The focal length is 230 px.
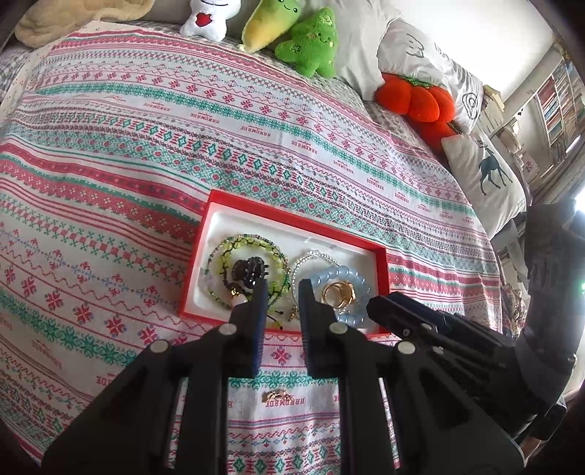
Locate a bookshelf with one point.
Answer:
[559, 95]

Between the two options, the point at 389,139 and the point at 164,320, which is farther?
the point at 389,139

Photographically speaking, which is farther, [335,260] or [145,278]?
[335,260]

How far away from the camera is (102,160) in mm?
164

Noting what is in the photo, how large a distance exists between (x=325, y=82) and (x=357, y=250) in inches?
19.70

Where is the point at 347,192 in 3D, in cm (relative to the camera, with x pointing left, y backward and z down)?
(-8.9, -30.1, -5.2)

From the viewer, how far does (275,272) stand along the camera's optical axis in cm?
17.1

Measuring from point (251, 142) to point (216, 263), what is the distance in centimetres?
17.1

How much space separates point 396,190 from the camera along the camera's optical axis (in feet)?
1.207

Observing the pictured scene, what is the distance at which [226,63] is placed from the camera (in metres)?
0.277

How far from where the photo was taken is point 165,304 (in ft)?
0.497

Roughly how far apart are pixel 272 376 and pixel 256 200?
0.170 metres

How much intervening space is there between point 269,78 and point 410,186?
32.5 centimetres

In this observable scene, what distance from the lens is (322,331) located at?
0.077 meters

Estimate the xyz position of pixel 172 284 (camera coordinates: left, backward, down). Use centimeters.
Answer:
(8.9, -16.2, 4.4)

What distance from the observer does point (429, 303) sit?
0.289 metres

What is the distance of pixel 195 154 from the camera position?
213mm

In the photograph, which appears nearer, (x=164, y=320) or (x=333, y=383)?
(x=164, y=320)
